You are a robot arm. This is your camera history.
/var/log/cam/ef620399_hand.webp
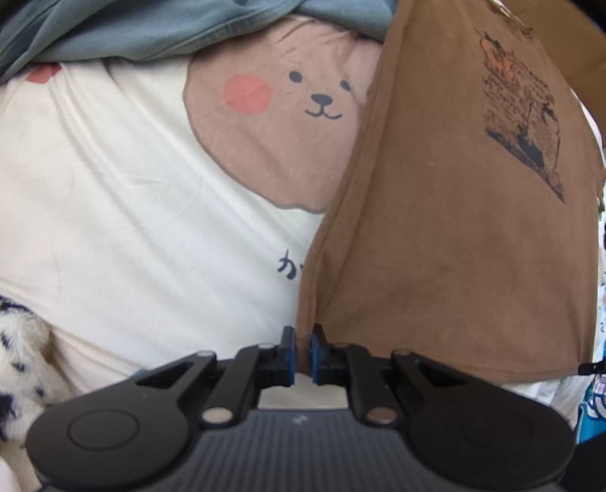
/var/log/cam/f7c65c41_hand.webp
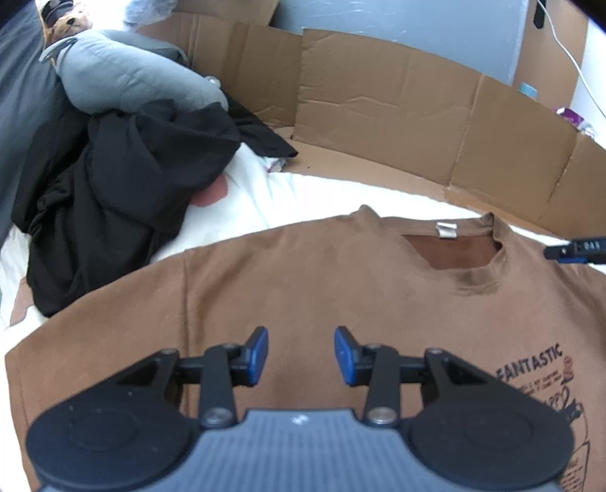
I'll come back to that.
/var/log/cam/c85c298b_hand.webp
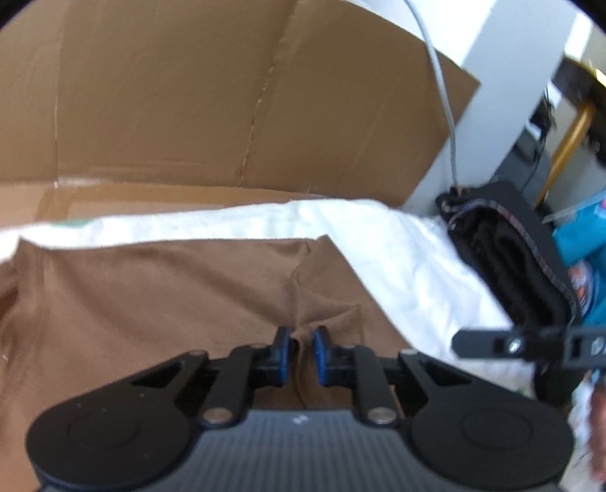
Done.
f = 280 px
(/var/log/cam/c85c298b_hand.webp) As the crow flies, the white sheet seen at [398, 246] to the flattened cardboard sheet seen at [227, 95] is 22 centimeters.
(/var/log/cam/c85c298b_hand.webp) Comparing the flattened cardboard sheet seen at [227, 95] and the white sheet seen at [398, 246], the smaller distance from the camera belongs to the flattened cardboard sheet.
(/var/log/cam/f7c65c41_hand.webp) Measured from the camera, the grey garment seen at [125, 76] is 20 centimeters away.
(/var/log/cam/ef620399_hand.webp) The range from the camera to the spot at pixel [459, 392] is 6 centimeters.
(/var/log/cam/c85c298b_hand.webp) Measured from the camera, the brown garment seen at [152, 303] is 14 centimeters away.
